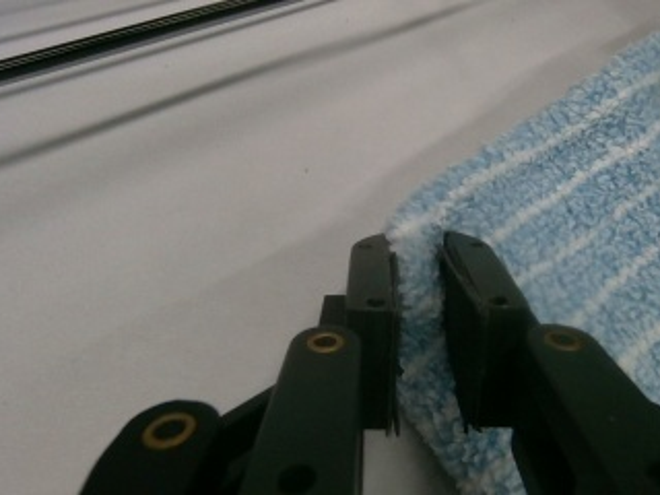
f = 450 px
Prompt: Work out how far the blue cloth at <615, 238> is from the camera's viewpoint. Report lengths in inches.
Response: 3.9 inches

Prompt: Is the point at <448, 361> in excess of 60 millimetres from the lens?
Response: yes

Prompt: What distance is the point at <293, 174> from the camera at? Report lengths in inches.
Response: 5.1 inches

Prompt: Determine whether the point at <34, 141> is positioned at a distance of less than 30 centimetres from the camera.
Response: yes

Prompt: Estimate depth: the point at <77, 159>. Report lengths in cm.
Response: 12.3 centimetres

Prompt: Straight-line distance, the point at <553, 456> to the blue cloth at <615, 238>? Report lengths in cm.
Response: 6.5 centimetres

